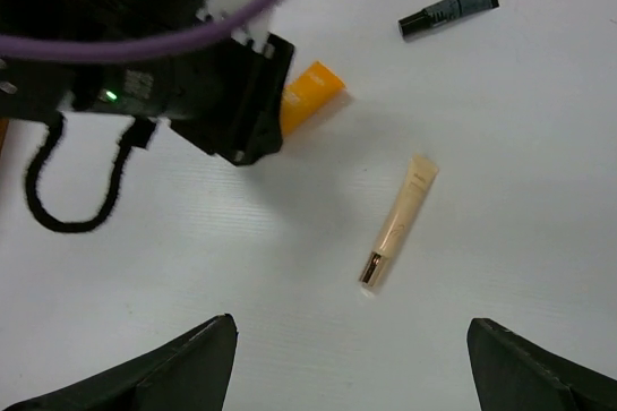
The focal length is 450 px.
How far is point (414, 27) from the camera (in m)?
0.42
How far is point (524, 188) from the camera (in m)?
0.39
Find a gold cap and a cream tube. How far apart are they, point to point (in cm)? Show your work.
Gold cap: pixel (377, 263), depth ≈ 38.4 cm
Cream tube: pixel (422, 170), depth ≈ 39.4 cm
Gap across the image ≈ 9.2 cm
Depth gap = 39.4 - 38.4 = 1.0 cm
Total distance = √(gap across the image² + depth gap²) = √(9.2² + 1.0²) = 9.3 cm
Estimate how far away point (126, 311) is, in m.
0.43
